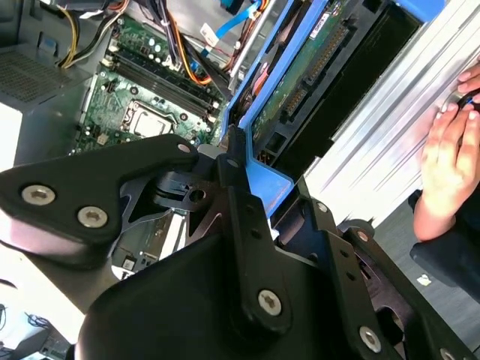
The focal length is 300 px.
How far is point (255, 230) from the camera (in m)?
0.086
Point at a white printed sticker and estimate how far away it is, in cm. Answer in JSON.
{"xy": [208, 34], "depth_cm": 33.0}
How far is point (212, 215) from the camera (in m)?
0.100
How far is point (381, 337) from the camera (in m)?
0.072
